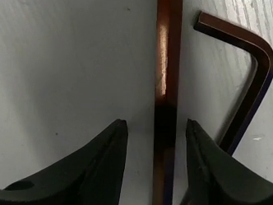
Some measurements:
viewer distance to the long key at pixel (168, 37) (centimeters) = 13.5
range to pixel (255, 50) (centimeters) = 13.2
the bent key at pixel (262, 71) distance from pixel (21, 19) (centimeters) = 10.5
pixel (148, 45) ↔ the long key at pixel (168, 37) distance (centimeters) = 0.9
